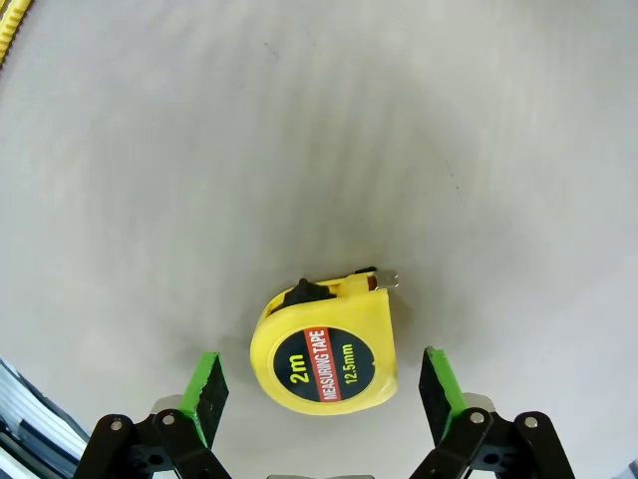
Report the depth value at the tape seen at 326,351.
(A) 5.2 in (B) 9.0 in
A
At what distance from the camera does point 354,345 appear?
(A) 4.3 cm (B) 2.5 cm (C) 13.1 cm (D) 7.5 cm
C
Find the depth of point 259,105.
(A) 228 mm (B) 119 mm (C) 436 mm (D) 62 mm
B
